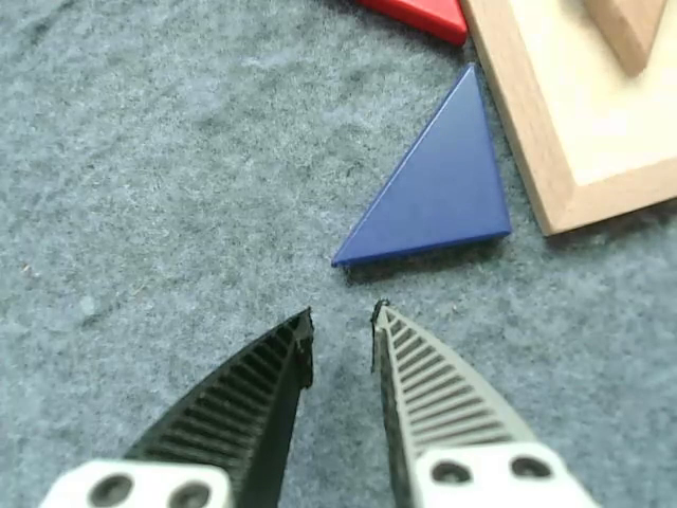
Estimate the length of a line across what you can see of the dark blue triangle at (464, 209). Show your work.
Real size ≈ 3.3 cm
Edge pixels: (399, 163), (502, 235)
Size in the image = √((502 - 399)² + (235 - 163)²) = 126 px
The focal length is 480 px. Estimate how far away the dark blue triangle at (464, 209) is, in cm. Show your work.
Depth = focal length · real size / size in the image = 480 · 3.3 / 126 = 12.6 cm
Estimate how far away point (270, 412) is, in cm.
9.3
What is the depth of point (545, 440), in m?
0.126
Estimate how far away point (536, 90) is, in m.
0.126
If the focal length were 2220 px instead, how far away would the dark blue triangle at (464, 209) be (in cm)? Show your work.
Depth = focal length · real size / size in the image = 2220 · 3.3 / 126 = 58.1 cm
